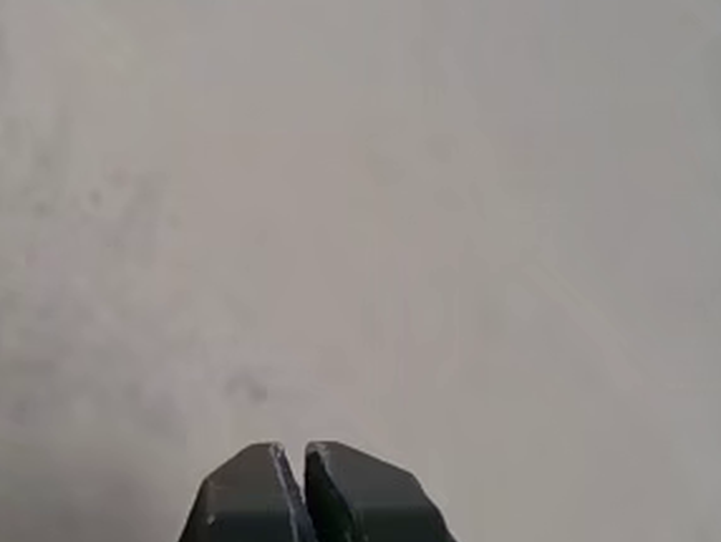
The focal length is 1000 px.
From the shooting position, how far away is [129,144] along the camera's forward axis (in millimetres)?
162

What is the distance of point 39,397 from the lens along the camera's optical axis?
12.6 centimetres

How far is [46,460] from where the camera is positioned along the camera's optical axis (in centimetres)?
12.2

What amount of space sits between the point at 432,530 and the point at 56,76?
0.110 metres

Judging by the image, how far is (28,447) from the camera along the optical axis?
121mm

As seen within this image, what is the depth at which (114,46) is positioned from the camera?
170 mm

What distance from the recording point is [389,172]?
0.215m

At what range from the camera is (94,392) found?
0.134m

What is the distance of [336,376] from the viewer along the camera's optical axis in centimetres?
17.2

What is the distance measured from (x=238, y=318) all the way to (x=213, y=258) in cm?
1.1

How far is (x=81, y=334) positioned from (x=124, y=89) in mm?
49

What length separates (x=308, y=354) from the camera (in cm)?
17.0

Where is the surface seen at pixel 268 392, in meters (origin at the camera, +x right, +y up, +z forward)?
(-0.015, -0.020, 0.159)

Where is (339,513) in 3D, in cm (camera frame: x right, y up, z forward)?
(-0.2, -1.9, 7.6)

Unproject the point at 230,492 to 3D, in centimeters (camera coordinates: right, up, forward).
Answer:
(-1.0, -1.8, 7.8)

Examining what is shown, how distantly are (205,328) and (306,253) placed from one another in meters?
0.033
